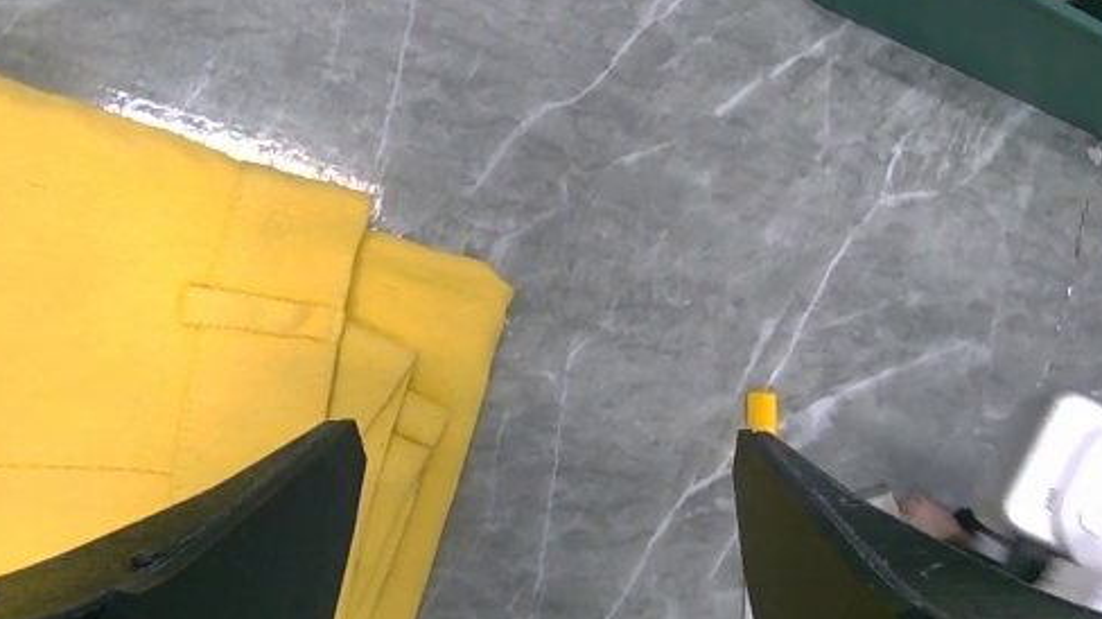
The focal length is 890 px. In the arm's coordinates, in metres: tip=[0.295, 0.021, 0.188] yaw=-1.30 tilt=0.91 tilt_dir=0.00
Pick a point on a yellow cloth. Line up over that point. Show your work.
Yellow cloth: pixel (116, 310)
Going straight down, the gripper lands at: (413, 383)
Error right in the picture ~ -0.087 m
Error up in the picture ~ 0.022 m
Picture right, in the arm's axes = (cos(yaw), sin(yaw)) = (cos(-1.30), sin(-1.30)) = (0.267, -0.964)
Picture up, in the arm's axes = (-sin(yaw), cos(yaw)) = (0.964, 0.267)
Move = error right * picture right + error up * picture up = -0.087 * (0.267, -0.964) + 0.022 * (0.964, 0.267) = (-0.002, 0.090) m
New position = tip + move = (0.295, 0.021) + (-0.002, 0.090) = (0.293, 0.111) m
Length of the move = sqrt((-0.002)**2 + 0.090**2) = 0.090 m
Already lined up (within 0.02 m)? 0.090 >= 0.02, so no
